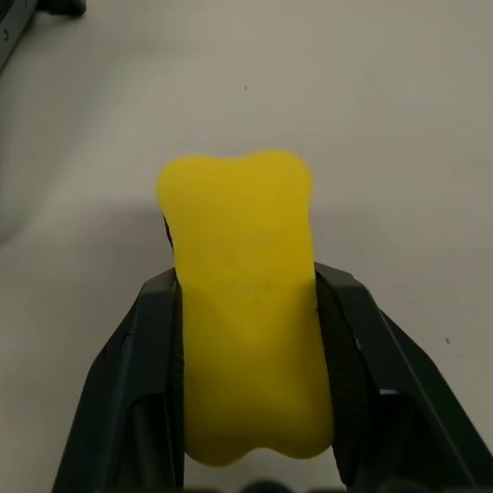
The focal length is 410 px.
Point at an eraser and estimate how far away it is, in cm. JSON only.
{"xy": [244, 307], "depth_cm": 8.4}
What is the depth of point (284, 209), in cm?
9.2
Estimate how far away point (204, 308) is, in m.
0.08
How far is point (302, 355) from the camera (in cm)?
8.0
